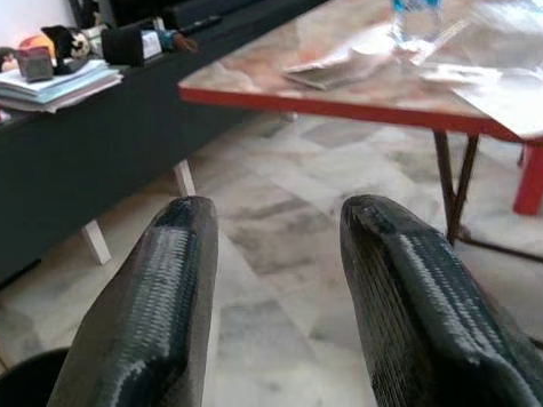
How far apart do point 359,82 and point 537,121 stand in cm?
16.4

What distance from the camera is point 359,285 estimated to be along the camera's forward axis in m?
0.09

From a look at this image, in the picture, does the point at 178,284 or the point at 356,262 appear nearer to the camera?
the point at 178,284

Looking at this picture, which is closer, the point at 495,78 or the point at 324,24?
the point at 495,78

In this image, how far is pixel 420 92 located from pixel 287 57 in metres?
0.22

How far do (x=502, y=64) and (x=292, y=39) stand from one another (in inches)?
12.02

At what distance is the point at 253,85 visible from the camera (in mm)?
528

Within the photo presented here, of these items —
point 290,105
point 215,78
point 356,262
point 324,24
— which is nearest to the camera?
point 356,262

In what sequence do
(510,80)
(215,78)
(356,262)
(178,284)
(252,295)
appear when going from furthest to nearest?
(252,295), (215,78), (510,80), (356,262), (178,284)

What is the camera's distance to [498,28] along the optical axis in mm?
522

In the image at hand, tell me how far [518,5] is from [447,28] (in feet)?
0.37

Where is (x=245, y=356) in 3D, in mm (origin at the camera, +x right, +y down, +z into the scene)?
(-64, 359, 1119)

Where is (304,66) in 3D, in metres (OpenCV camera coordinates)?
(0.035, -0.147, 0.499)

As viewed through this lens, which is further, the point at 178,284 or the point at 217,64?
the point at 217,64

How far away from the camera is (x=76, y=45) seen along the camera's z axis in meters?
1.38

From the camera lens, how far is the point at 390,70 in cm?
46.9

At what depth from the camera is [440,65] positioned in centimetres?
45.9

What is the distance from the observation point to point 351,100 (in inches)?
17.56

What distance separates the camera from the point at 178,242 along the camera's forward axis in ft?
0.23

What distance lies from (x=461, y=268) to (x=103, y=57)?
142.1cm

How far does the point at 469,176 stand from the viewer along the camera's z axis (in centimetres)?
94.3

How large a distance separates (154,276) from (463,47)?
20.04 inches

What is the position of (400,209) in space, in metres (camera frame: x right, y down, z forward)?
(0.023, 0.001, 0.087)
